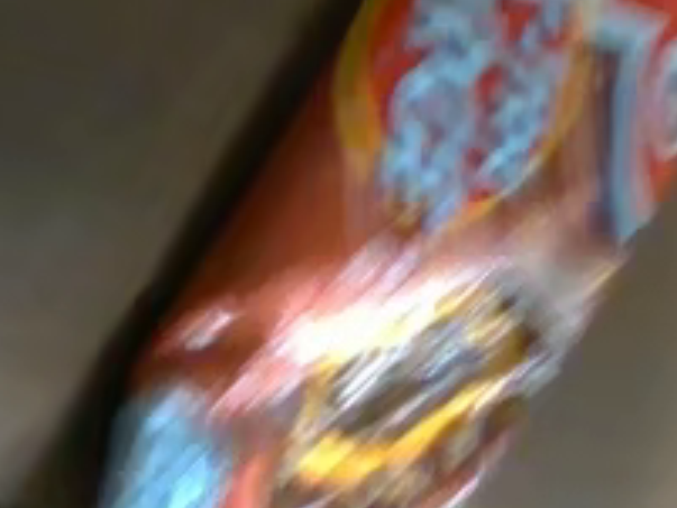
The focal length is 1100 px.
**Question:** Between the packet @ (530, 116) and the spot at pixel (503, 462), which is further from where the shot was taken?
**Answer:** The spot at pixel (503, 462)

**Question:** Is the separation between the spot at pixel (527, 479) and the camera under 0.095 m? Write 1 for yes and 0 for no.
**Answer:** 0

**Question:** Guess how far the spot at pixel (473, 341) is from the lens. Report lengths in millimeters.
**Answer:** 112 mm

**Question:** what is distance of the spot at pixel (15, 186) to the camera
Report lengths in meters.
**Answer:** 0.091 m

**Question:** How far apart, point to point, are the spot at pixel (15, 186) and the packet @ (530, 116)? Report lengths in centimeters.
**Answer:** 4.6 cm

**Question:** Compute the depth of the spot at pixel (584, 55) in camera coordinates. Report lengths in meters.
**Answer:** 0.105 m

